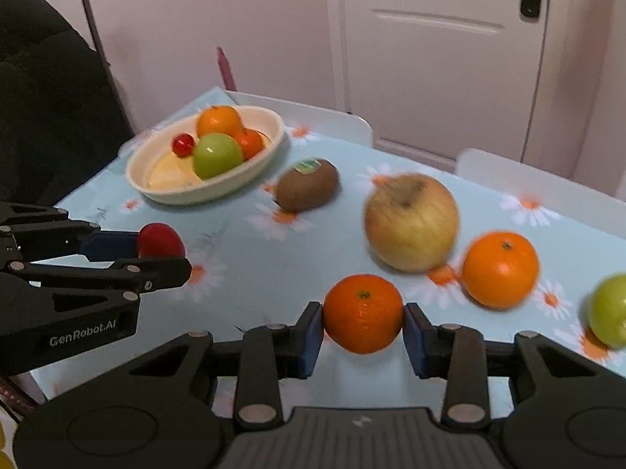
- width (the kiwi at pixel [309, 184]): 5.7 centimetres
